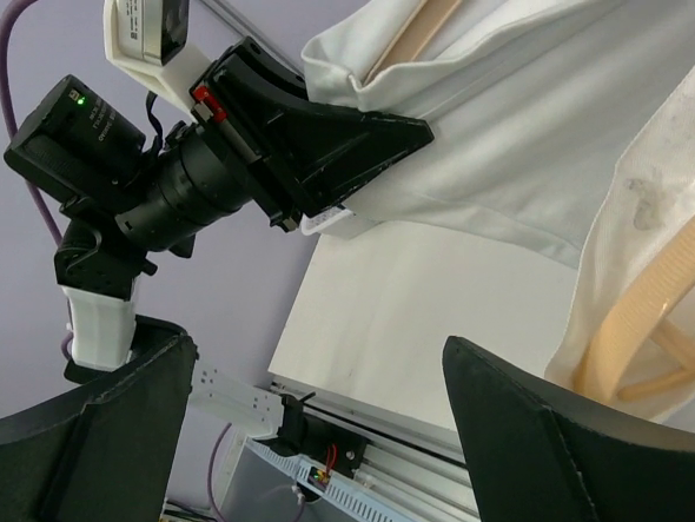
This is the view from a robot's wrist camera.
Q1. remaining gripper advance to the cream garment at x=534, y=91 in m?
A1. roughly 0.140 m

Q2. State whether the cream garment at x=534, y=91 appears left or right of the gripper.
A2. right

